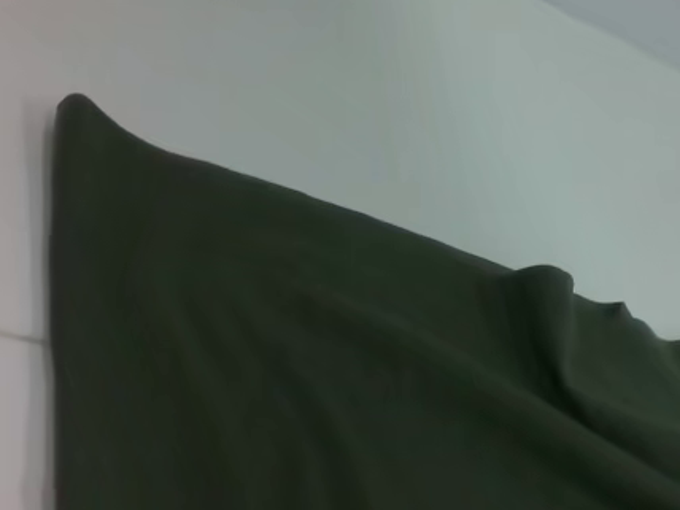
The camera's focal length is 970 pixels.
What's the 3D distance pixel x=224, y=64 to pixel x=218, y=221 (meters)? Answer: Taking depth into account, pixel x=224, y=64 and pixel x=218, y=221 are 0.140 meters apart.
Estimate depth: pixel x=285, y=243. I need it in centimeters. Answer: From where the picture was taken, pixel x=285, y=243 is about 41.8 centimeters away.
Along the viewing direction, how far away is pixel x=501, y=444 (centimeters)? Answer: In this image, the depth of pixel x=501, y=444 is roughly 40.1 centimeters.
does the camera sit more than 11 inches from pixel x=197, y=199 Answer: Yes.
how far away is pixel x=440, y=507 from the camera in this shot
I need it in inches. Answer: Pixel x=440, y=507 appears at a camera distance of 14.0 inches.
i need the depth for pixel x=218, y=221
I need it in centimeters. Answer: The camera is separated from pixel x=218, y=221 by 40.4 centimeters.
